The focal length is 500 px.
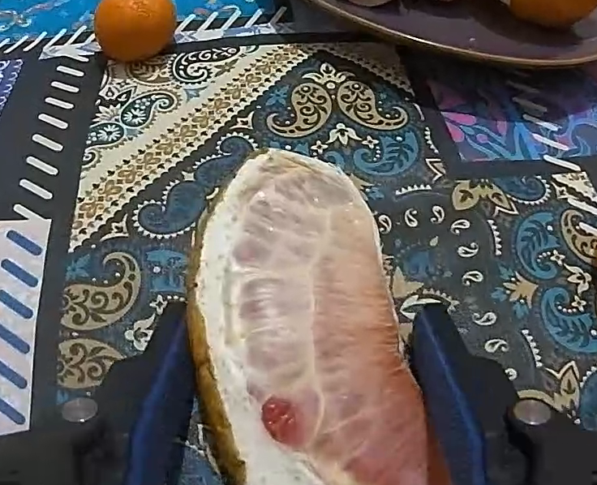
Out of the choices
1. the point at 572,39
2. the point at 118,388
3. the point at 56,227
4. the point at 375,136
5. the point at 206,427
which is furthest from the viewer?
the point at 572,39

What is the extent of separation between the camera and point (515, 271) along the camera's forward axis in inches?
5.33

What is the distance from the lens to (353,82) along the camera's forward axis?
17.6 cm

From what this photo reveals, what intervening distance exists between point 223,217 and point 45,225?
0.062m

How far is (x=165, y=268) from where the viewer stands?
13.4 centimetres

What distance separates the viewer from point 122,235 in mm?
138

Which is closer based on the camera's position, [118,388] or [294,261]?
[118,388]

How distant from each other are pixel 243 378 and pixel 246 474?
19 millimetres

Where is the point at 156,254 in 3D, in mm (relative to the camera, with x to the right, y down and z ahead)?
(-39, 4, 136)

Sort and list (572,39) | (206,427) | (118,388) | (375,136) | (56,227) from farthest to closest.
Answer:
1. (572,39)
2. (375,136)
3. (56,227)
4. (206,427)
5. (118,388)

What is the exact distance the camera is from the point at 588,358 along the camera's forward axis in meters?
0.119

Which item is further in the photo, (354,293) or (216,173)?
(216,173)

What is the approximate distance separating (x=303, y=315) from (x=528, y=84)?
0.466 feet

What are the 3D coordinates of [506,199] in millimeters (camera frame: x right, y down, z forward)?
(67, -13, 150)

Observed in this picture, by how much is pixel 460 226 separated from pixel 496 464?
0.283 feet

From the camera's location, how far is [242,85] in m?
0.173

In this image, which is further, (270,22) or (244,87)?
(270,22)

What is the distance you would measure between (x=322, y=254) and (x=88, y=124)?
99 millimetres

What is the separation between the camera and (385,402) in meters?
0.100

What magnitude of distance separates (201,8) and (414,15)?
9.3 cm

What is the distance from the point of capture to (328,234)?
0.403ft

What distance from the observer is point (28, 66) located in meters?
0.177

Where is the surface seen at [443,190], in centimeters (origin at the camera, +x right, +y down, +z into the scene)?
(4.5, -1.6, 15.1)
